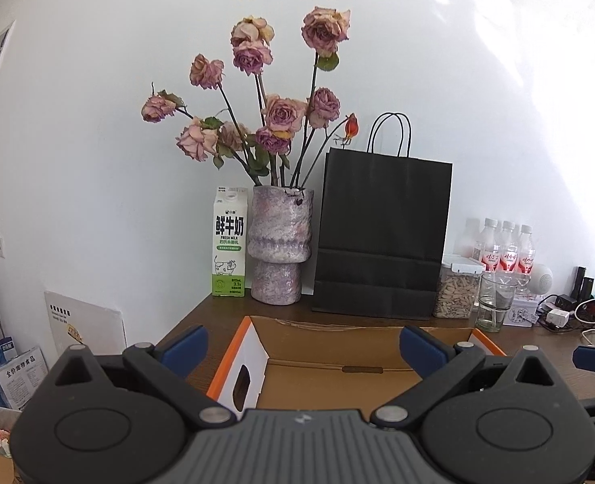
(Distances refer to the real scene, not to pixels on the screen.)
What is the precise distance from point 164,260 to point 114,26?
786mm

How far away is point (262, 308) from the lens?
23.45 inches

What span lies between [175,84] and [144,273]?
0.515 meters

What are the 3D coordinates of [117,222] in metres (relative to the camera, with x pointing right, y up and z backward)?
(-0.510, 0.060, -0.744)

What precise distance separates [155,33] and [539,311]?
1303 millimetres

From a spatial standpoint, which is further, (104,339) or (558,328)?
(104,339)

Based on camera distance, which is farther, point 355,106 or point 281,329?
point 355,106

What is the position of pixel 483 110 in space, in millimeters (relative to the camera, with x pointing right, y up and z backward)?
(461, 333, -595)

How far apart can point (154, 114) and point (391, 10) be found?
2.037 ft

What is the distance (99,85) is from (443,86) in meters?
0.962

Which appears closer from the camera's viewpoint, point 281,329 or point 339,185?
point 281,329

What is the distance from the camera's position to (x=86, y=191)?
2.429 feet

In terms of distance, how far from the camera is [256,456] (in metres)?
0.044

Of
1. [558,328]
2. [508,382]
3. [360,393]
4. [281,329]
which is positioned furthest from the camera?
[558,328]

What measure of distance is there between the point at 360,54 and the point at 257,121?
298mm

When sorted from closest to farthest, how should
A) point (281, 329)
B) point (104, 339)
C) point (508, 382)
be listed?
point (508, 382) → point (281, 329) → point (104, 339)

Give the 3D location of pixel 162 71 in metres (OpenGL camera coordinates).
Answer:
(-0.366, 0.462, -0.660)

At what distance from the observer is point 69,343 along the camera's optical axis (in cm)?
84.9

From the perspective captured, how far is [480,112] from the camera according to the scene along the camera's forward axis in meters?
0.598

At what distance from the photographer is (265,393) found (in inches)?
12.85

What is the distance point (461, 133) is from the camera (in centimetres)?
61.4

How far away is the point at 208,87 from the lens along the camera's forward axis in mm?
495

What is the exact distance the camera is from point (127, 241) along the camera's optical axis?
0.749 m
